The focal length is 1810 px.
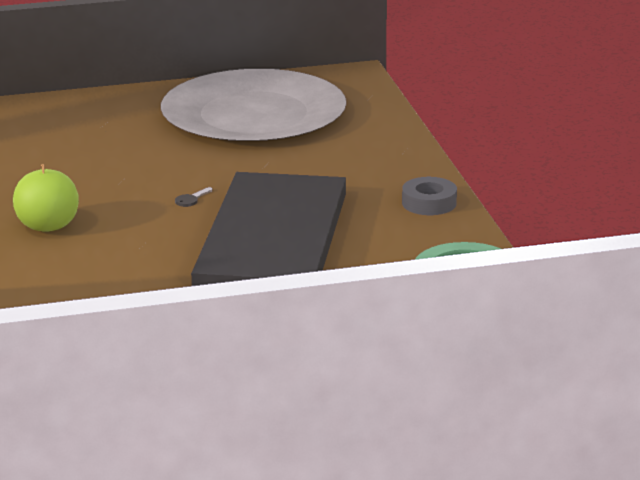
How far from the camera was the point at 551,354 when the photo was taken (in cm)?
136.4

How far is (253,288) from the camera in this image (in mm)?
1287

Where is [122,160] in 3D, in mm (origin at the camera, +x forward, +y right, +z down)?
(2162, -236, -95)

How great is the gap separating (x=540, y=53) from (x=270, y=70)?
2207 mm

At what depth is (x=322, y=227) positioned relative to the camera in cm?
194.6

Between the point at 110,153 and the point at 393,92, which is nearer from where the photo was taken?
the point at 110,153

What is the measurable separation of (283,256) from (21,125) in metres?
0.53

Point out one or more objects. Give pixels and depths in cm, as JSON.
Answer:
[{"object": "key", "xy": [190, 198], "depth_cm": 205.7}]

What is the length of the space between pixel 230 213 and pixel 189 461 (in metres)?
0.68

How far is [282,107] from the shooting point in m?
2.29

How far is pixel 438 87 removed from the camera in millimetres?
4291

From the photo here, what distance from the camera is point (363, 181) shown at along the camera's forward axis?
6.895ft

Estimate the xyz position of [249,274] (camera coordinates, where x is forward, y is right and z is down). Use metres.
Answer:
(1.852, -0.072, 0.035)

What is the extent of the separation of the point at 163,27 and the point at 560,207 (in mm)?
1530

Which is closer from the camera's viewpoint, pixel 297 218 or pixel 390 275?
pixel 390 275

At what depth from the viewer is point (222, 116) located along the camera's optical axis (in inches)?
89.32

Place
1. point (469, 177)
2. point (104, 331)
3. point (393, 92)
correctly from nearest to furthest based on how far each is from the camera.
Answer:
point (104, 331) → point (393, 92) → point (469, 177)

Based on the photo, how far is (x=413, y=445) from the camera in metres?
1.37
